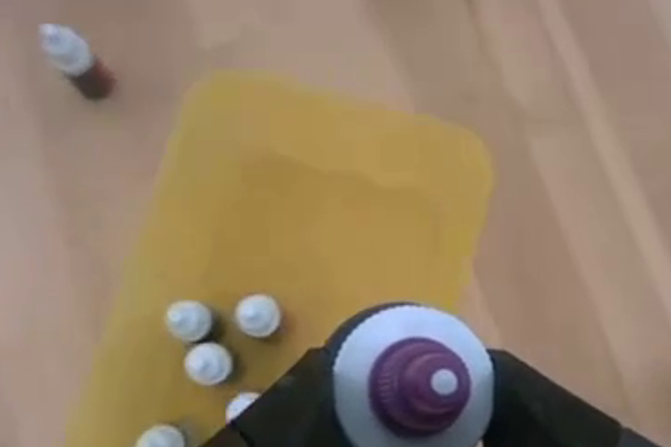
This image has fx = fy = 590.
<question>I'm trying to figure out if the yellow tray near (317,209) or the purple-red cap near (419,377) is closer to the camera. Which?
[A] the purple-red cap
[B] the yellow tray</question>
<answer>A</answer>
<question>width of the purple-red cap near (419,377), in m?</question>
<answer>0.015 meters.</answer>
